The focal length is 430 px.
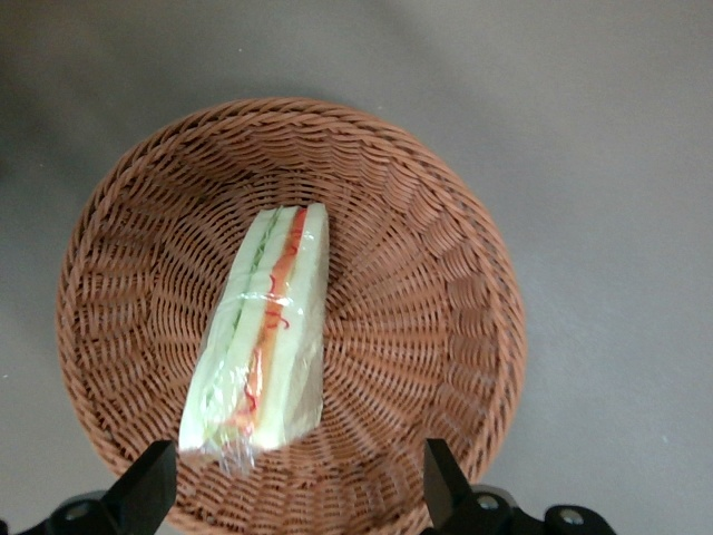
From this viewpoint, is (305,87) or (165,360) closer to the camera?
(305,87)

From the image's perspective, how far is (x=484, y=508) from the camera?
10.3 centimetres

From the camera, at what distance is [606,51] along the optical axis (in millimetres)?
274

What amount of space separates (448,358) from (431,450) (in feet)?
0.544

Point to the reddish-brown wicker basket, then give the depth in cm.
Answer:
(446, 280), 28.5 cm

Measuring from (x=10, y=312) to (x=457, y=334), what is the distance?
1.122 ft

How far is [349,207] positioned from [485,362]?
13.1 centimetres

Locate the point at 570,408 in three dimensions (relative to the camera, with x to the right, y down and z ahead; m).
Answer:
(0.150, 0.096, 0.305)

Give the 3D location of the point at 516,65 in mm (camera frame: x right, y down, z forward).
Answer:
(102, -135, 279)

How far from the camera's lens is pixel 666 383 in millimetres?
296

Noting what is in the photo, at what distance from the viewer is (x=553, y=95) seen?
0.917ft

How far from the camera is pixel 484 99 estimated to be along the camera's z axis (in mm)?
284

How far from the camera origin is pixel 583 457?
0.308 metres

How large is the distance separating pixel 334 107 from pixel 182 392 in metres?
0.228

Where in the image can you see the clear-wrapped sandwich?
(264, 328)

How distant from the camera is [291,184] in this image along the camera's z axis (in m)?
0.291

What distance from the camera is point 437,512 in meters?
0.128
